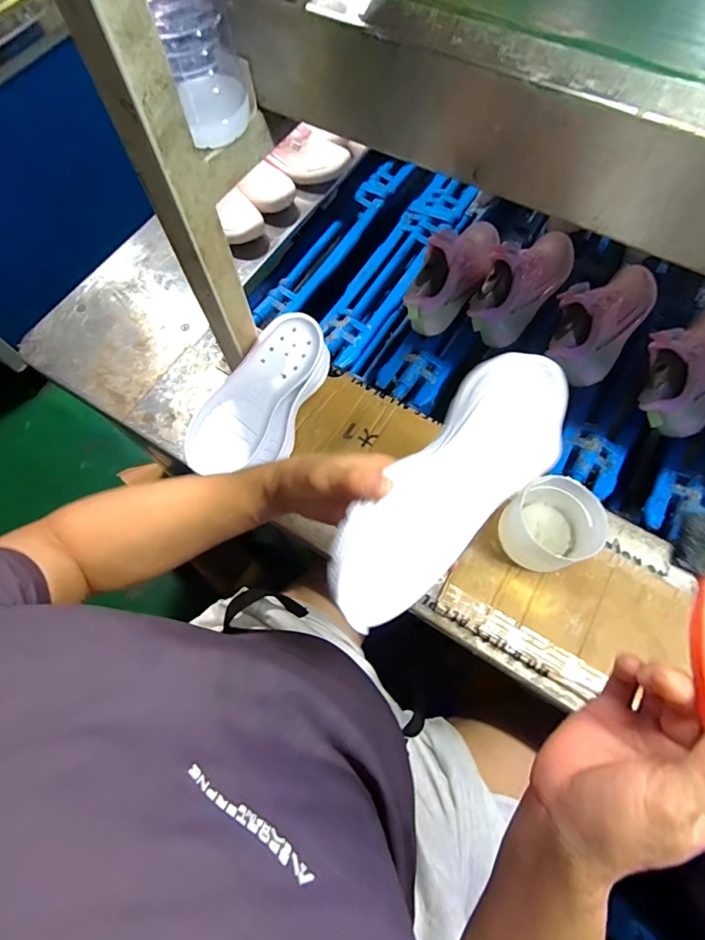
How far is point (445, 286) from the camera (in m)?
0.64
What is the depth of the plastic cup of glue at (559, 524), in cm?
49.7
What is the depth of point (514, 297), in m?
0.65
